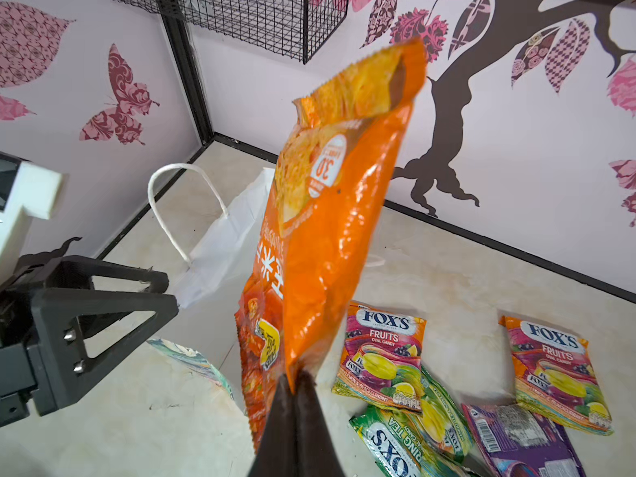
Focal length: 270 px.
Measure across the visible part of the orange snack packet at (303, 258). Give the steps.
True size ~ 14.1 cm
Edge pixels: (249, 426), (370, 56)
Size in pixels = sqrt((370 - 249)**2 + (426 - 56)**2) = 389 px
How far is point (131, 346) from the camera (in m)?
0.191
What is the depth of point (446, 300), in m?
0.525
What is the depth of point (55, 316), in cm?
16.0
